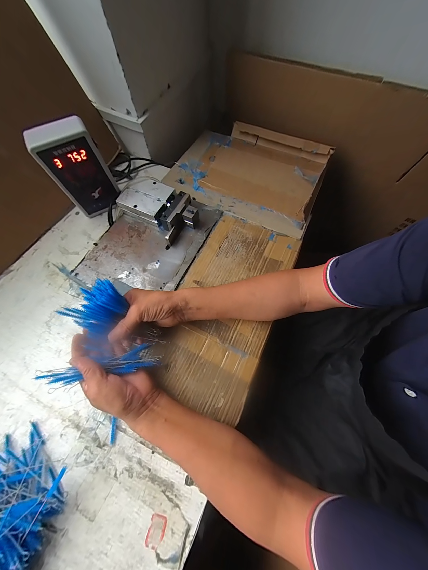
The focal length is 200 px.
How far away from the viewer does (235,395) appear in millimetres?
348

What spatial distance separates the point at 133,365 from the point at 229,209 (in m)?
0.413

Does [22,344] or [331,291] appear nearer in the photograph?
[331,291]

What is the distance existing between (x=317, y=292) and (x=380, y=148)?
0.604m

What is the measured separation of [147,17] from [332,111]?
0.632 metres

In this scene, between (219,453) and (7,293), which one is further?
(7,293)

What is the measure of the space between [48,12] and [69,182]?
1.053ft

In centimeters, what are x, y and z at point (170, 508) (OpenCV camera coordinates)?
(-6.6, 33.7, 29.3)

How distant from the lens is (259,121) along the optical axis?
729 millimetres

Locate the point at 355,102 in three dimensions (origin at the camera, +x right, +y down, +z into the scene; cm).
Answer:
(37.1, -47.8, 51.1)

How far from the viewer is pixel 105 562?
27.3cm

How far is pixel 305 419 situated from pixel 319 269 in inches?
12.97

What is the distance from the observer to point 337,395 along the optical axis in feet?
1.364

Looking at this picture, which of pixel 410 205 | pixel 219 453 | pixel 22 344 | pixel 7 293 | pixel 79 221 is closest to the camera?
pixel 219 453

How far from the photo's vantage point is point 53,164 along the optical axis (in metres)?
0.382

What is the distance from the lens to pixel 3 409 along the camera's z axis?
1.144 feet

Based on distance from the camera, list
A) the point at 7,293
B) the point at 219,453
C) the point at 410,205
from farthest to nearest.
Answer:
the point at 410,205, the point at 7,293, the point at 219,453

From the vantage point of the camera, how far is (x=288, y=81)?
54.0 centimetres

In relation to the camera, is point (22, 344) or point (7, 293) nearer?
point (22, 344)

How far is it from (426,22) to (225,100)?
0.558 metres

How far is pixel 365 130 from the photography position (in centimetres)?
57.1

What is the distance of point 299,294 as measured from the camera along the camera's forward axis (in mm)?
344

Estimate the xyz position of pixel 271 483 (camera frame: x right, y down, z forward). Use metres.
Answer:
(0.076, 0.264, 0.259)
